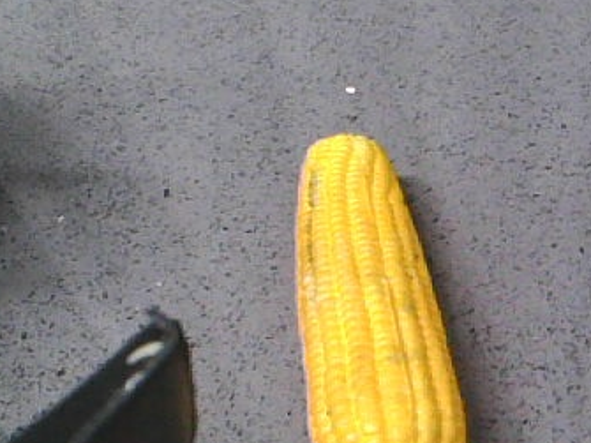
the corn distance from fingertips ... 0.157 m.
